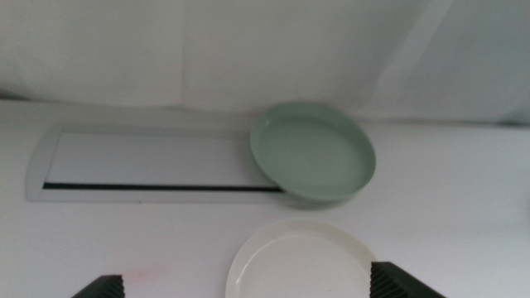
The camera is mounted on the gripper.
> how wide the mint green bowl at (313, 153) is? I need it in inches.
~7.2 inches
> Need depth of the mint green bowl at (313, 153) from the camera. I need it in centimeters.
~56.7 centimeters
